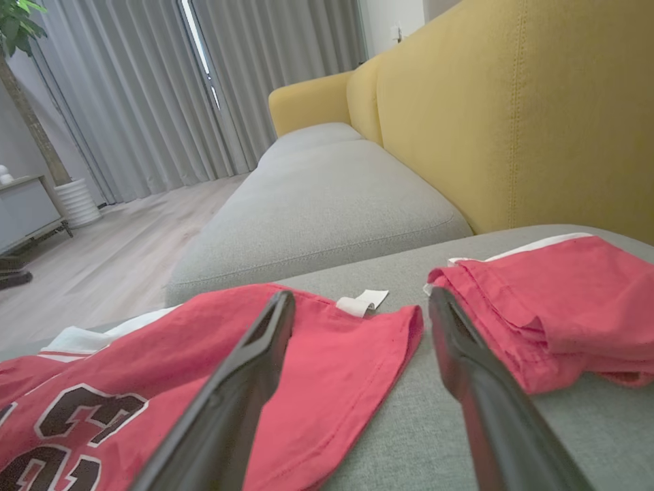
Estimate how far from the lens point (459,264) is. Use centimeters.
26.9 centimeters.
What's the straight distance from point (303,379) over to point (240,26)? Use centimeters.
365.3 centimeters.
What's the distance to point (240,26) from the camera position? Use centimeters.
317.0 centimeters.
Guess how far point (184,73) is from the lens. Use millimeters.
3302 millimeters.
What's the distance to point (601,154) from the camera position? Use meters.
0.448 meters.
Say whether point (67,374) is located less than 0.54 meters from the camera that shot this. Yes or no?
Yes.
